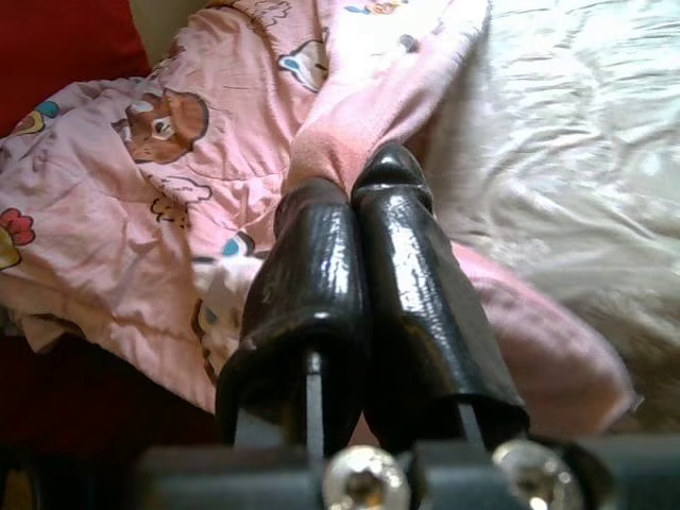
depth to pixel (x=632, y=145) (centimeters)	51.6
depth to pixel (x=194, y=192) (centimeters)	57.8
depth to pixel (x=544, y=115) (centimeters)	58.0
depth to pixel (x=606, y=275) (centimeters)	42.8
depth to pixel (x=233, y=192) (centimeters)	57.5
